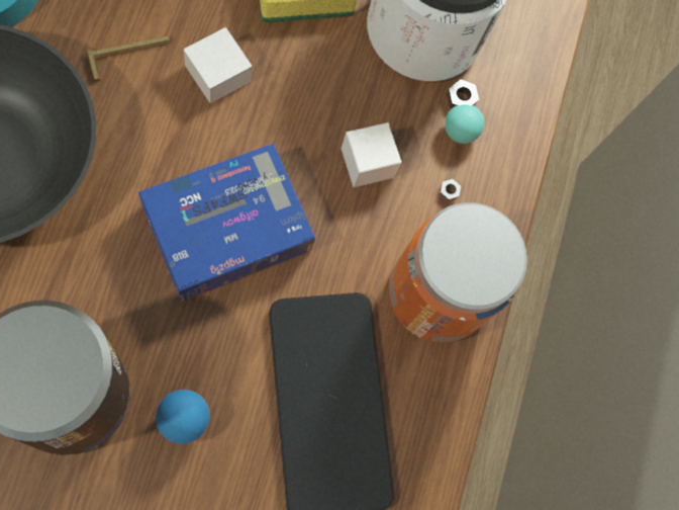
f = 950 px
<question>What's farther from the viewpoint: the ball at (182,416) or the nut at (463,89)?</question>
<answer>the nut</answer>
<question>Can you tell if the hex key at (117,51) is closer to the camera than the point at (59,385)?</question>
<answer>no</answer>
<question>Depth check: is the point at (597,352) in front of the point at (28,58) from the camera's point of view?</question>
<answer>no</answer>
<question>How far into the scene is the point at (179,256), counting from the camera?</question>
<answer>roughly 0.601 metres</answer>
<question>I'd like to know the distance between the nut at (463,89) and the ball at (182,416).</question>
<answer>roughly 0.306 metres</answer>
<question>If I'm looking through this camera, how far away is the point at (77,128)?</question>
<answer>roughly 0.623 metres</answer>
